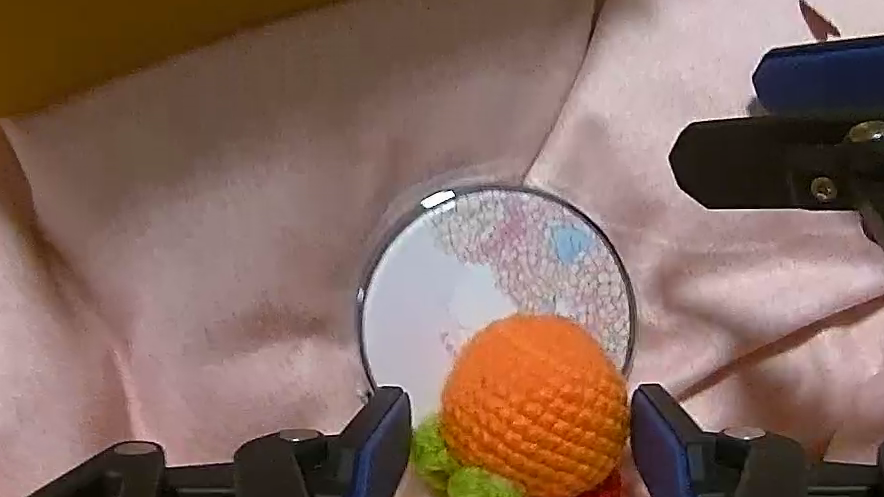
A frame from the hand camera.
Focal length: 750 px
Input: Before I do anything, I need to know how wide the orange crocheted ball is. Measure in cm. Digits only.
Output: 3.9
